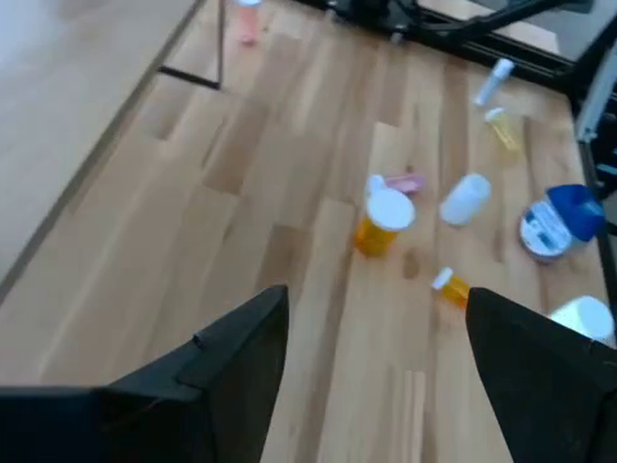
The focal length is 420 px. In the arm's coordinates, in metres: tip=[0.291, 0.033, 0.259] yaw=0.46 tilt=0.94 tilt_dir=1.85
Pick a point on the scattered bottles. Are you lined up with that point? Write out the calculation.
Scattered bottles: at (383, 223)
Where the gripper would land, going straight down: (277, 438)
Offset right in the picture ≈ 0.075 m
Offset up in the picture ≈ 0.178 m
Picture right, in the arm's axes = (cos(yaw), sin(yaw)) = (cos(0.46), sin(0.46)) = (0.896, 0.444)
Picture up, in the arm's axes = (-sin(yaw), cos(yaw)) = (-0.444, 0.896)
Move = offset right × picture right + offset up × picture up = 0.075 × (0.896, 0.444) + 0.178 × (-0.444, 0.896) = (-0.012, 0.193) m
Target = tip + move = (0.291, 0.033) + (-0.012, 0.193) = (0.279, 0.226) m
Distance to move = √((-0.012)² + 0.193²) = 0.193 m
Lined up (within 0.02 m)? 0.193 ≥ 0.02, so no
